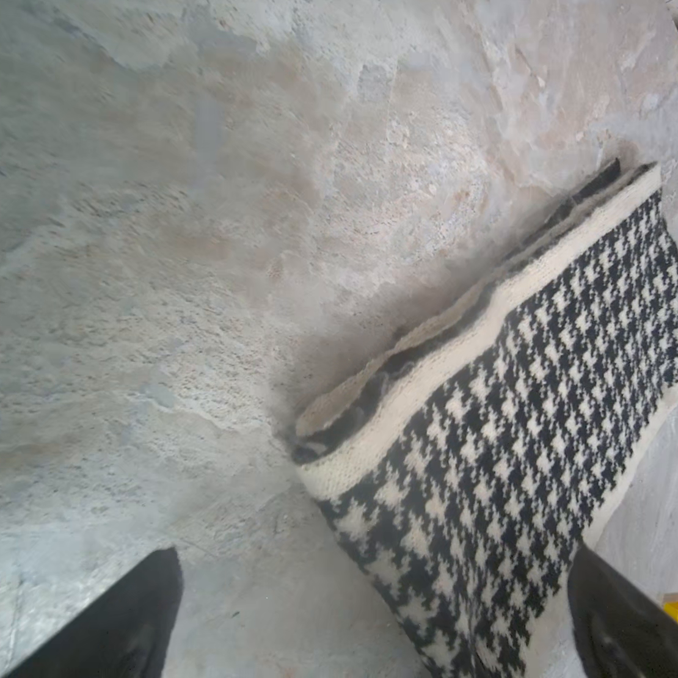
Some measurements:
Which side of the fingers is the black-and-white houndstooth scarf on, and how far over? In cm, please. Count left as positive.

-4.6

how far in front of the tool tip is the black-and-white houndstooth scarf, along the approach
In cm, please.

9.9

